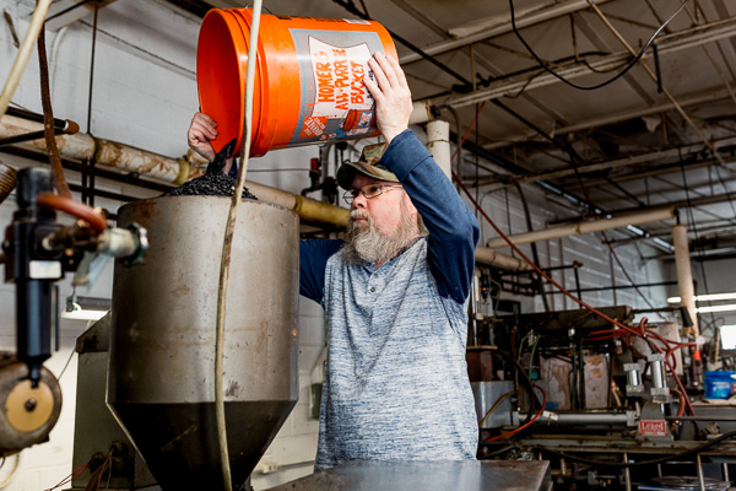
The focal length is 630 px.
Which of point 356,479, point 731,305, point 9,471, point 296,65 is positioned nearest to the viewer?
point 356,479

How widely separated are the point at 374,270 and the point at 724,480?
2561 mm

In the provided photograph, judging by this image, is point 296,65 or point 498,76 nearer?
point 296,65

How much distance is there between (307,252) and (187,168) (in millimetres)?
1541

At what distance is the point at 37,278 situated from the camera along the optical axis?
57 centimetres

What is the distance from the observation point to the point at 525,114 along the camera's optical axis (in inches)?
214

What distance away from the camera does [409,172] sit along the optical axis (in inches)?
47.6

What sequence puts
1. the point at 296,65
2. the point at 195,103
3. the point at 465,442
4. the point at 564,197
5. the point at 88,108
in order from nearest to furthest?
the point at 296,65
the point at 465,442
the point at 88,108
the point at 195,103
the point at 564,197

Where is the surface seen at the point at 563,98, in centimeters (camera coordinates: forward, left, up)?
(510, -157, 118)

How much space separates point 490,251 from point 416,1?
2227 millimetres

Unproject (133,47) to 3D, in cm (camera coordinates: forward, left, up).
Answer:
(323, 120, 101)

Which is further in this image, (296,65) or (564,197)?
(564,197)

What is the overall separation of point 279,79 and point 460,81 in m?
3.74

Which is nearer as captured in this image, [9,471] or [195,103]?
[9,471]

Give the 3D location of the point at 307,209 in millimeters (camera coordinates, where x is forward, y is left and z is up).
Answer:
(3465, 332, 198)

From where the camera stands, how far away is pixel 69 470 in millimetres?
2652

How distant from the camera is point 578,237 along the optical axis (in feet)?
28.0

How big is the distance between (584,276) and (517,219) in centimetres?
199

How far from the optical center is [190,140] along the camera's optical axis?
51.5 inches

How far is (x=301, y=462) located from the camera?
3795mm

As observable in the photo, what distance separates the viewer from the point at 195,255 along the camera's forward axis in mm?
849

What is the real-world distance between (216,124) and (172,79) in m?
2.31

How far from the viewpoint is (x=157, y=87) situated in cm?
333
